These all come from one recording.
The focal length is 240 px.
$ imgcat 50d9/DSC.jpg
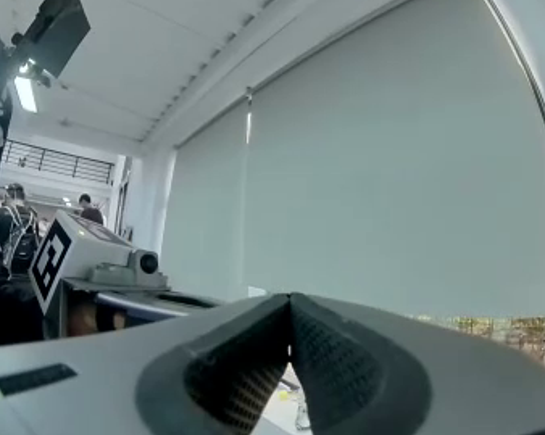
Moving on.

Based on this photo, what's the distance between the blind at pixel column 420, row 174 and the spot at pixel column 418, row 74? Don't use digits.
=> Forty-nine centimetres
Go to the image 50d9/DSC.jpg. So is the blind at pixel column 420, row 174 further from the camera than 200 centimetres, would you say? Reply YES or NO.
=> NO
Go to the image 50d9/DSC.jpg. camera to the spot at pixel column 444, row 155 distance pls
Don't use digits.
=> Eighty-four centimetres
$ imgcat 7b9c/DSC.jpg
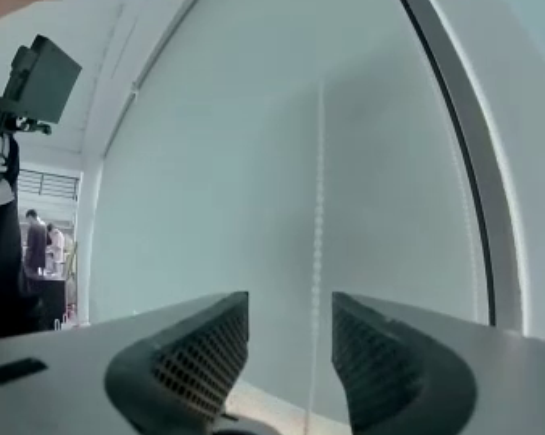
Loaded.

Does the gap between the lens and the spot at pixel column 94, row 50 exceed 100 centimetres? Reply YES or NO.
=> YES
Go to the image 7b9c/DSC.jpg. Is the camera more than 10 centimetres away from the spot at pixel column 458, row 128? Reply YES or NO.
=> YES
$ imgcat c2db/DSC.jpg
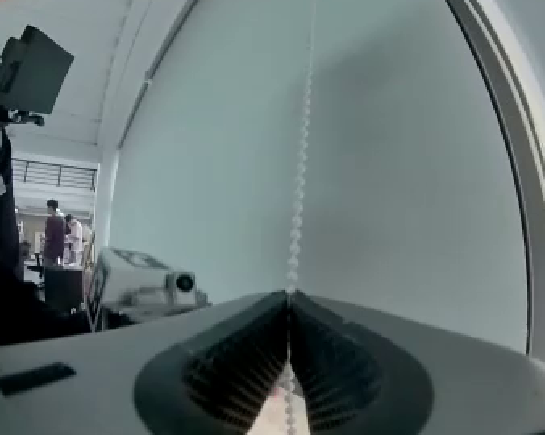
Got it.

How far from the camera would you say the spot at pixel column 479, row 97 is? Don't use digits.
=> Twenty centimetres
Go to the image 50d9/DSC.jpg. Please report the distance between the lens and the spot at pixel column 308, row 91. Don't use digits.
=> One hundred forty-two centimetres
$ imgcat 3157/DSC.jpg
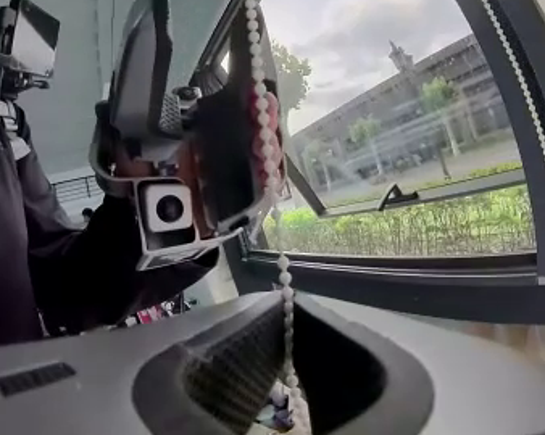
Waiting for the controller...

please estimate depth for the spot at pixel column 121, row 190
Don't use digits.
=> Fifteen centimetres
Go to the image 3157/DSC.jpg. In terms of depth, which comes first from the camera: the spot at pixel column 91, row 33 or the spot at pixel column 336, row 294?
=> The spot at pixel column 336, row 294
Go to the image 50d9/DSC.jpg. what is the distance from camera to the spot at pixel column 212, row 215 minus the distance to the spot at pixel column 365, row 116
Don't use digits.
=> One hundred five centimetres
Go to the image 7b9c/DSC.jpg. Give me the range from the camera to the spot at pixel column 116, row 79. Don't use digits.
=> One hundred fifty-eight centimetres
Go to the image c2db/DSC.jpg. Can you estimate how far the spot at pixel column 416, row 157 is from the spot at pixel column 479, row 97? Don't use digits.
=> Eleven centimetres
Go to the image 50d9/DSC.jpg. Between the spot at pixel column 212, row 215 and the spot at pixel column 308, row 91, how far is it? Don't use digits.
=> One hundred thirty-four centimetres
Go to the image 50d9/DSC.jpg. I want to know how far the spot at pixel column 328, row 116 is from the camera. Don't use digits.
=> One hundred thirty centimetres
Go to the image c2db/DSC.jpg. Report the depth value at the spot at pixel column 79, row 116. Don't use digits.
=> Two hundred fifty-four centimetres
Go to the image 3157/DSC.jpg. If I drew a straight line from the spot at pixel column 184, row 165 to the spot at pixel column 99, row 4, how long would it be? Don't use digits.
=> One hundred ninety-one centimetres
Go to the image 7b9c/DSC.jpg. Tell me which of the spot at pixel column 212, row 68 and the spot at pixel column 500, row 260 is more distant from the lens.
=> The spot at pixel column 212, row 68
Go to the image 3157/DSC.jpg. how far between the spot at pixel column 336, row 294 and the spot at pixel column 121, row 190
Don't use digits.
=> Forty-seven centimetres
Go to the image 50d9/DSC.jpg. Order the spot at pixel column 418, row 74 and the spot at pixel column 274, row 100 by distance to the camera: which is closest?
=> The spot at pixel column 418, row 74
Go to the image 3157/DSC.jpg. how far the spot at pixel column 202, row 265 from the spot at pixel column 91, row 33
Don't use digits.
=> Two hundred thirty-one centimetres
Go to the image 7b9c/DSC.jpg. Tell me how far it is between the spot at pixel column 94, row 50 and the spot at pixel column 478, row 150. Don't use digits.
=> Two hundred forty-seven centimetres
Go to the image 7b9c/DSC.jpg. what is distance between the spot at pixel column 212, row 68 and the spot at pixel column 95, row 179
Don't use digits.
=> Two hundred ninety-one centimetres
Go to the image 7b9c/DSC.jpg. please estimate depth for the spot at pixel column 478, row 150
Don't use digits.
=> Twenty-three centimetres
